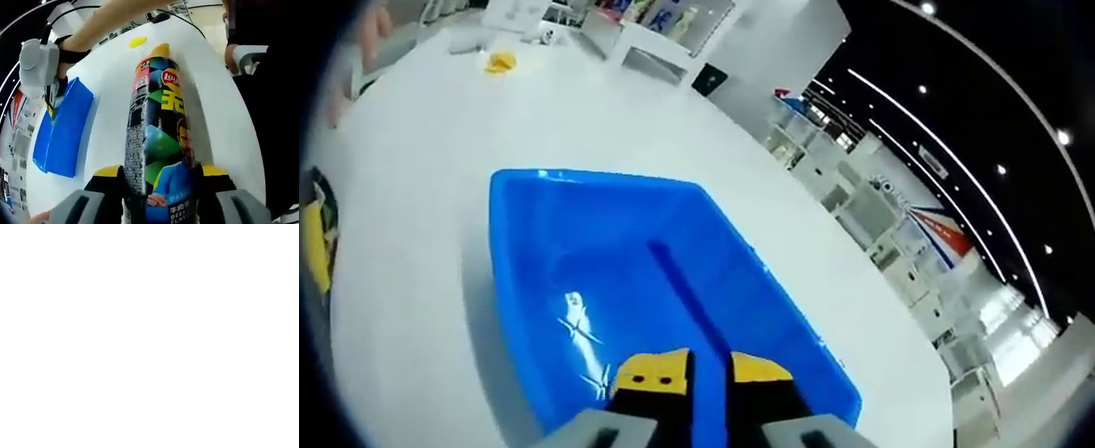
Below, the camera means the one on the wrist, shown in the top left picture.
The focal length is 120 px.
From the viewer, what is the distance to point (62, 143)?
186 millimetres

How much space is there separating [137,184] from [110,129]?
152mm

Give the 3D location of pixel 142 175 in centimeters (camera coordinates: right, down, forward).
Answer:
(-0.6, 4.5, 7.6)

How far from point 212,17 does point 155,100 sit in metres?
3.311

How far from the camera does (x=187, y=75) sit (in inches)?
7.85

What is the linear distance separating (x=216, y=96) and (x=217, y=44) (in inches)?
69.65

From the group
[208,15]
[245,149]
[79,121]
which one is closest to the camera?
[245,149]

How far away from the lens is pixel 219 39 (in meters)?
1.370

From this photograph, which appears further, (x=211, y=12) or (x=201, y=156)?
(x=211, y=12)

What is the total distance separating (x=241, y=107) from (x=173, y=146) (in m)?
0.119

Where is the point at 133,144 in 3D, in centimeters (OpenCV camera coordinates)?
(-1.3, 2.6, 9.3)

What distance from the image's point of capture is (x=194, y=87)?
179mm

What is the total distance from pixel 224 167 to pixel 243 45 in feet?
1.348

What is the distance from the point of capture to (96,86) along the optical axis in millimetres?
328

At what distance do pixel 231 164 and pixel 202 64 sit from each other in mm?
178

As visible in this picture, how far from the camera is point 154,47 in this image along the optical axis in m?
0.310

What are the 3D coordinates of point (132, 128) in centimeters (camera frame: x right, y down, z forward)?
(-1.4, 1.4, 10.1)

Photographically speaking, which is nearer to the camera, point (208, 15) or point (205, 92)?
point (205, 92)

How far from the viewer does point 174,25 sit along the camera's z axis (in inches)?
14.22

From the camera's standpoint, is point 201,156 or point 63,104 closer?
point 201,156

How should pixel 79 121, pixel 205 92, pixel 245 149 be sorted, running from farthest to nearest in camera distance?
pixel 79 121 > pixel 205 92 > pixel 245 149

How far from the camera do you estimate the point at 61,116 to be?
0.193 metres

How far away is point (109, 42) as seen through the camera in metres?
0.602
